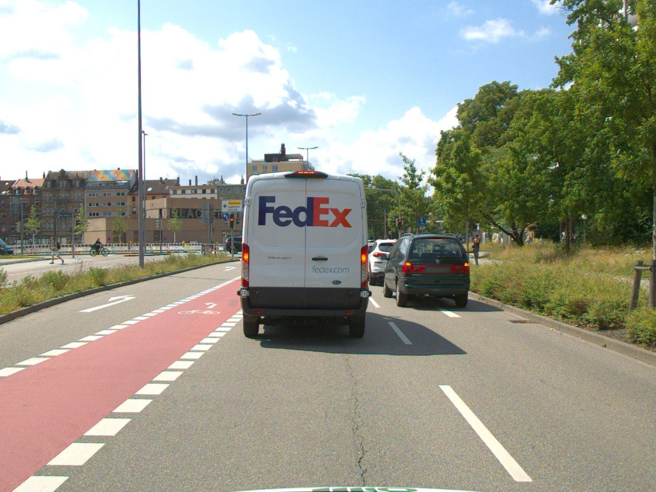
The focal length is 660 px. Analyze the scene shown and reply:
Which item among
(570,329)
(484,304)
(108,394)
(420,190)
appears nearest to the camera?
(108,394)

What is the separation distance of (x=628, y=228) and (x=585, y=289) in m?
36.7

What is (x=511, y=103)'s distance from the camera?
261 ft

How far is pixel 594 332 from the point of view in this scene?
10.8 meters

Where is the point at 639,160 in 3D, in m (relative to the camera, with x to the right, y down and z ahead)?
(4.75, -1.25, 10.07)

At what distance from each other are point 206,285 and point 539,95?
66.0 feet

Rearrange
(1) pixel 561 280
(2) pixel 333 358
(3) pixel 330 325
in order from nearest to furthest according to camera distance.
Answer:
1. (2) pixel 333 358
2. (3) pixel 330 325
3. (1) pixel 561 280

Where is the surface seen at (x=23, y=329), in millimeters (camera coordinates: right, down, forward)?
(-5138, 1351, 11192)

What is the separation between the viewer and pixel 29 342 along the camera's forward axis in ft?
32.6

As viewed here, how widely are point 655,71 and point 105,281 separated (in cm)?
1695

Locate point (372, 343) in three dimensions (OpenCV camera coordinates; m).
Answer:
(0.69, 1.45, 10.29)

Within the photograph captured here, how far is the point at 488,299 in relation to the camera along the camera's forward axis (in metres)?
17.8

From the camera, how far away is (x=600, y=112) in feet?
34.8

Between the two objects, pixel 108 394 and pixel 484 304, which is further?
pixel 484 304

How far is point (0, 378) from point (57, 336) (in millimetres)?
3432

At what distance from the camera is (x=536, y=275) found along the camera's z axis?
1480 centimetres

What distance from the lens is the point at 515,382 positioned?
7401mm

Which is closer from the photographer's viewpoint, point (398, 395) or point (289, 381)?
point (398, 395)

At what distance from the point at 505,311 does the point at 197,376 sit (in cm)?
950

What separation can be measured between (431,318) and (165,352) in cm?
637

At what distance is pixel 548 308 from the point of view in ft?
44.9

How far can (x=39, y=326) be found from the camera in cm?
1171

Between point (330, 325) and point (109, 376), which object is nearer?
point (109, 376)
